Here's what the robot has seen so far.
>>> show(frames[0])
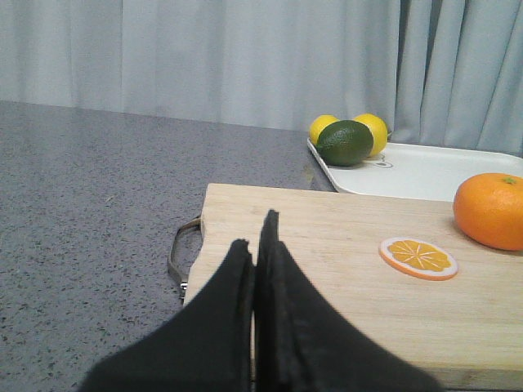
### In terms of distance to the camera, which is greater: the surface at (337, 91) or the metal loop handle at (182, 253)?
The surface at (337, 91)

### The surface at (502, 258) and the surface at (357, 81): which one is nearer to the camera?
The surface at (502, 258)

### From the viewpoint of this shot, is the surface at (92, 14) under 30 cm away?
No

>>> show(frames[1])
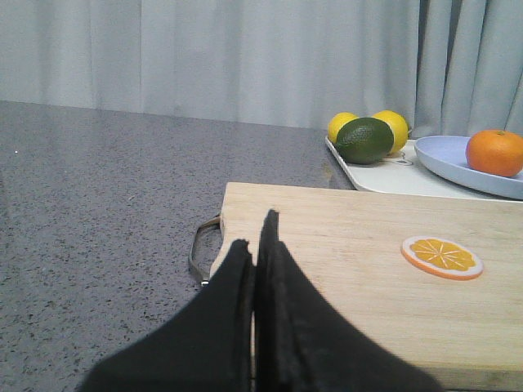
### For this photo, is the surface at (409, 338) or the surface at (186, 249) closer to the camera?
The surface at (409, 338)

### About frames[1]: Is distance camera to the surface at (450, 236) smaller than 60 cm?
Yes

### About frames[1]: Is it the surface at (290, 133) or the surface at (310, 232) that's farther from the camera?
The surface at (290, 133)

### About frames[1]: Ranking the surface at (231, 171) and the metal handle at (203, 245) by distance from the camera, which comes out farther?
The surface at (231, 171)

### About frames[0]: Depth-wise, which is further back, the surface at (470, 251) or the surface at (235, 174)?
The surface at (235, 174)

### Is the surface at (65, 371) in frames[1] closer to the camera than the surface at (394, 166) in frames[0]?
Yes

